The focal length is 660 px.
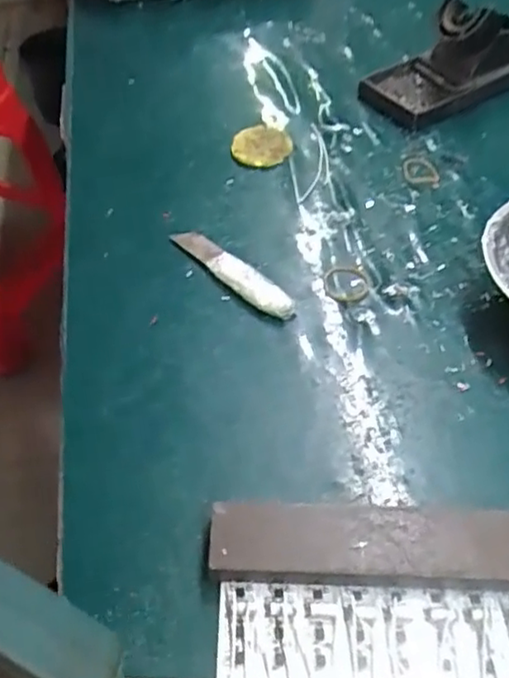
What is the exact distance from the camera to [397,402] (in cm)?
36.8

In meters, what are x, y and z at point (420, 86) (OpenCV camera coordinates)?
(0.135, -0.205, 0.556)

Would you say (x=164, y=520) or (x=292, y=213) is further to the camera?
(x=292, y=213)

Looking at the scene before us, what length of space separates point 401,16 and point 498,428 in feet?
1.47

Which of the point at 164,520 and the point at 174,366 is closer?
the point at 164,520

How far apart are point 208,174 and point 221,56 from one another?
192 mm

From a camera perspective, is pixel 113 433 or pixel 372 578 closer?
pixel 372 578

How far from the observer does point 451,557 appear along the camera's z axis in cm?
29.6

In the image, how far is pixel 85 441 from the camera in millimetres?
356

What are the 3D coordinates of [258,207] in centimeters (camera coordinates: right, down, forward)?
(0.2, -9.2, 47.4)

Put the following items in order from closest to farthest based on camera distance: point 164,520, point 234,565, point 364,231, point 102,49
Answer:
point 234,565
point 164,520
point 364,231
point 102,49

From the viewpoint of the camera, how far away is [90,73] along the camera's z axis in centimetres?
61.5

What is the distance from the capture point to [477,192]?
0.48 metres

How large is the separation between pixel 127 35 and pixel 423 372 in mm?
399

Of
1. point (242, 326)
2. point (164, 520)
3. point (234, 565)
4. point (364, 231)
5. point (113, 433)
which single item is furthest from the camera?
point (364, 231)

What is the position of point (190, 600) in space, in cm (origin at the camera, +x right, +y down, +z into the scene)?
(-3.0, 12.2, 29.9)

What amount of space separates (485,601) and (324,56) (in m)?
0.47

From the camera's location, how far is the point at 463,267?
17.14 inches

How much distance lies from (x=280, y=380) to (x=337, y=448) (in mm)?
53

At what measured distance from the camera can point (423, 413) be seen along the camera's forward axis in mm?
365

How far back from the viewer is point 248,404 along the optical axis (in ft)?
1.21

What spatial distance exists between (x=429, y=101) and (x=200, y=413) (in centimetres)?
34.1

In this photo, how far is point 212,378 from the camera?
383mm
